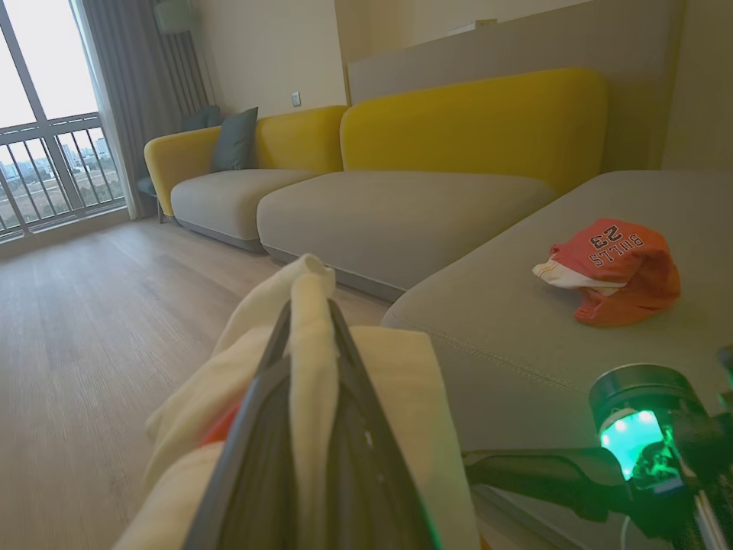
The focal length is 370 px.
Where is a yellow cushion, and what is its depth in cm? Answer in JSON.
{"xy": [516, 124], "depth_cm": 127.7}
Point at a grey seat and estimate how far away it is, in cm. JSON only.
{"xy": [217, 197], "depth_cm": 206.7}
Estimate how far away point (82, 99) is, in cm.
329.7
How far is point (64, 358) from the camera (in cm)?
136.2
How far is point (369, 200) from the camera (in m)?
1.308
